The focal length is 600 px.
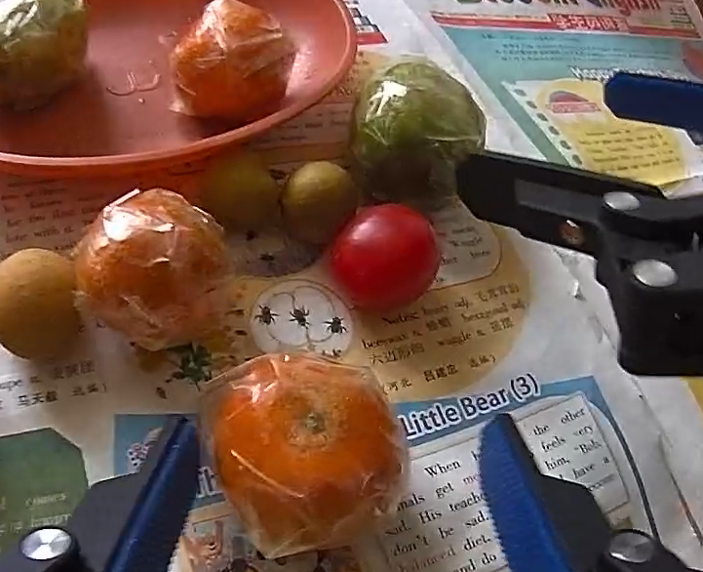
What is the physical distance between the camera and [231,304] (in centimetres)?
16.2

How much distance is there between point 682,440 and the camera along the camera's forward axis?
172 millimetres

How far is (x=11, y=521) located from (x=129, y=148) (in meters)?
0.117

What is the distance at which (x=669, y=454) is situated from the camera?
0.168 m

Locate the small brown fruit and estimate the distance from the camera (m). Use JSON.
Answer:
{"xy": [32, 304], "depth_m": 0.124}

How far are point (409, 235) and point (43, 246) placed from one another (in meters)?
0.102

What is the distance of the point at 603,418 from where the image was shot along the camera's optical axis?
0.549ft

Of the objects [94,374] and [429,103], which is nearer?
[94,374]

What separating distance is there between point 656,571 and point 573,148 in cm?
20.3

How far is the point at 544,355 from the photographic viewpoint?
176 millimetres

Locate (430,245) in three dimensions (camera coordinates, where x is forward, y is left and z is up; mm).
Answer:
(160, -21, 11)

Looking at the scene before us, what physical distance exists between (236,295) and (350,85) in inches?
4.14

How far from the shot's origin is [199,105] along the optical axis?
0.180 metres

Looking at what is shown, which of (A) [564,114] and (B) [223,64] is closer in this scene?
(B) [223,64]

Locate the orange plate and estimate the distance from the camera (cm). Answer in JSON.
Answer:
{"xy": [133, 131], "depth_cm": 18.3}

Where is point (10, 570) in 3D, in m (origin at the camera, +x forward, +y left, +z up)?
(0.065, 0.046, -0.038)

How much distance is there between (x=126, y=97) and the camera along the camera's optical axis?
0.627 feet

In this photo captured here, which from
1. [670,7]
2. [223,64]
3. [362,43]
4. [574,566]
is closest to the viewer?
[574,566]

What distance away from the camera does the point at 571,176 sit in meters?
0.128
